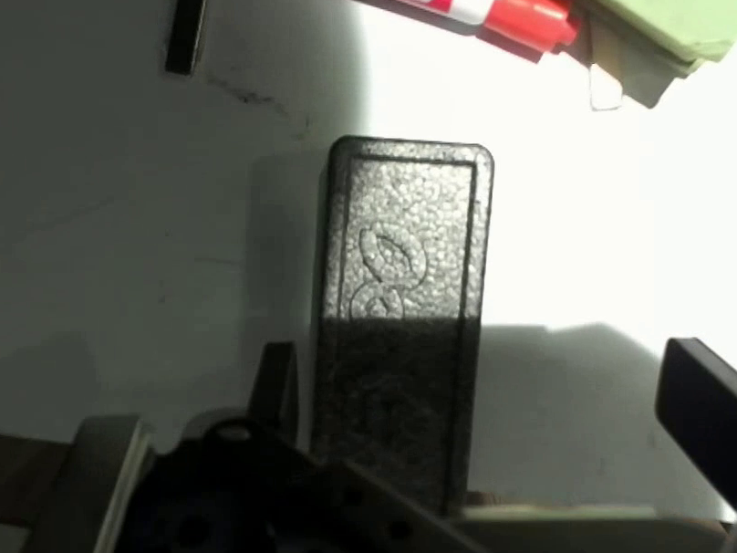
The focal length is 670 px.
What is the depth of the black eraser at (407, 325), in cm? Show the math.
Real span ≈ 5.6 cm
Opposite edges: (313, 317), (479, 331)
Span in pixels = √((479 − 313)² + (331 − 317)²) = 167 px
Depth = focal length × real span ÷ span in pixels = 670 × 5.6 ÷ 167 = 22.5 cm
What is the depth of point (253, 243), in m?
0.23
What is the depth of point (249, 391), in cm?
23.5
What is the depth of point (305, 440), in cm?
23.4
